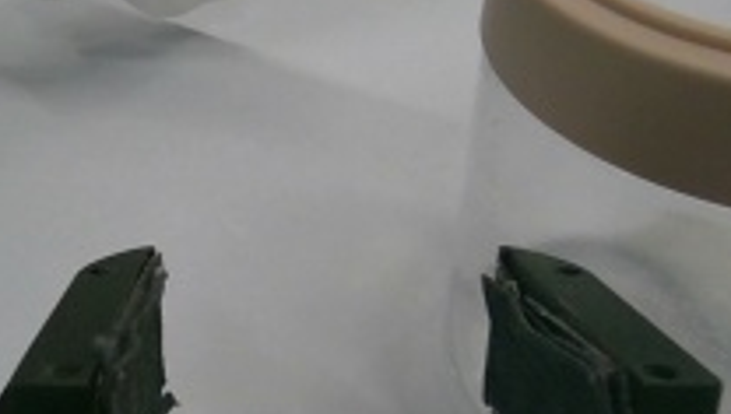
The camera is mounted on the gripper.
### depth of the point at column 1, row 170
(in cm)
Around 21.9 cm.

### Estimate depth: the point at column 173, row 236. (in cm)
Around 19.9 cm.

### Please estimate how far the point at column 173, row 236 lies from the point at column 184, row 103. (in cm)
Around 6.3 cm.

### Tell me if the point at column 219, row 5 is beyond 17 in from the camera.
No.

